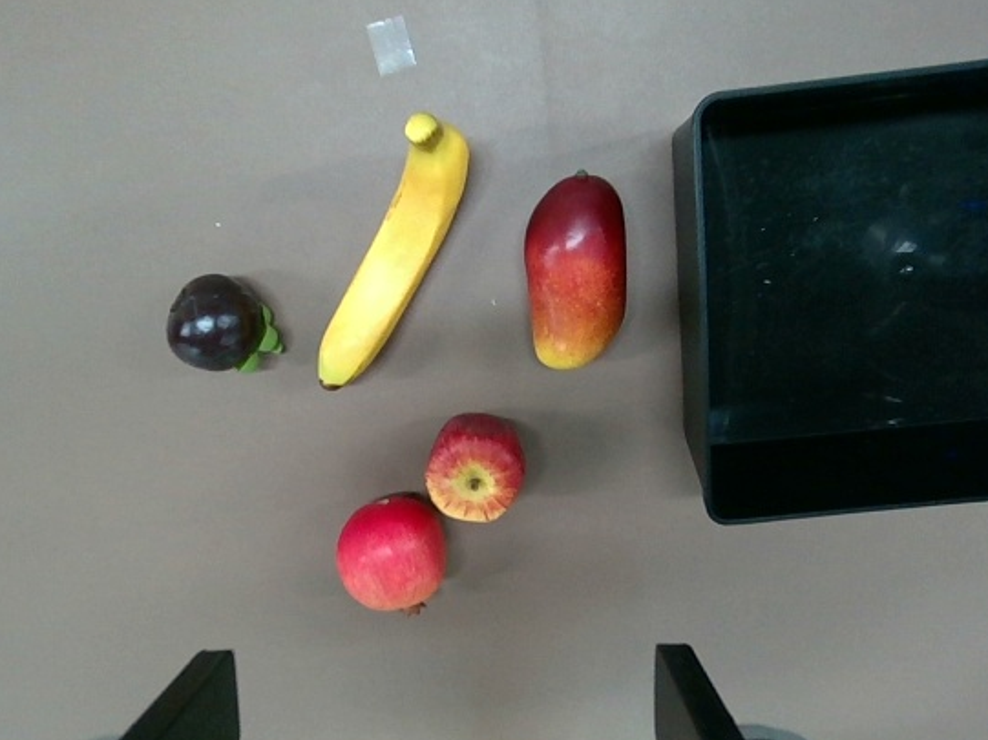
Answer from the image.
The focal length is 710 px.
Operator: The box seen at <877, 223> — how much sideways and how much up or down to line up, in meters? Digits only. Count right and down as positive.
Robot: 0.259, -0.147
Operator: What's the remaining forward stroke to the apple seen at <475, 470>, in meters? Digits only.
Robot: 0.295
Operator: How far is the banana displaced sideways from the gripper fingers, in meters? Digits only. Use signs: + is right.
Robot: -0.034
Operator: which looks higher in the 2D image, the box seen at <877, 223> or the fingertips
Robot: the box seen at <877, 223>
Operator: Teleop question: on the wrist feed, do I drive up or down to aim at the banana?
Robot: up
